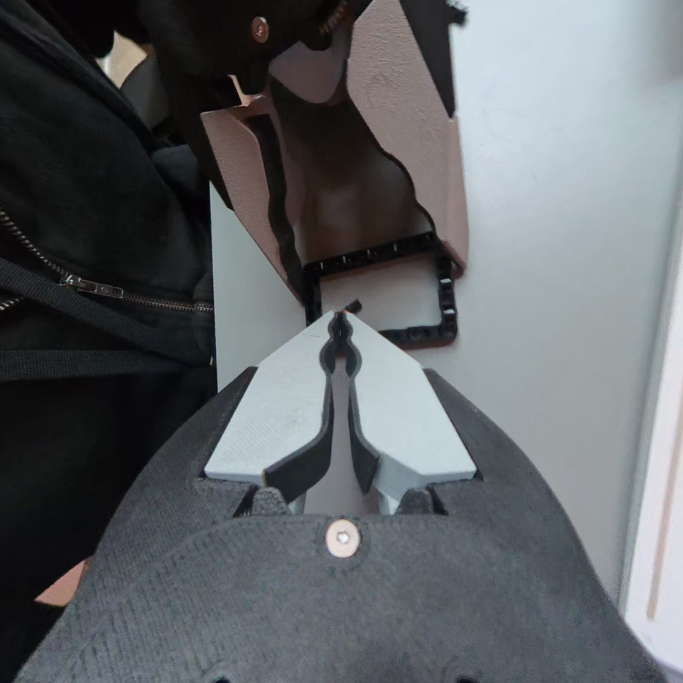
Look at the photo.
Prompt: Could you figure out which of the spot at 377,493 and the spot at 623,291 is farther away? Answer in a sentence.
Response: The spot at 377,493 is the farther one.

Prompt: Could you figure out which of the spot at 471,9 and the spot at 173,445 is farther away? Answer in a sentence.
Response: The spot at 471,9 is the farther one.

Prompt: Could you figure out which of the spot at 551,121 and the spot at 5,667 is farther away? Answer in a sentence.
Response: The spot at 5,667 is the farther one.

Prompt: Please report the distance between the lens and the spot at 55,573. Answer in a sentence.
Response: The spot at 55,573 sits about 0.192 m away.

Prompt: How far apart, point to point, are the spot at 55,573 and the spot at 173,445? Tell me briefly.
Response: Straight line: 0.234 m.

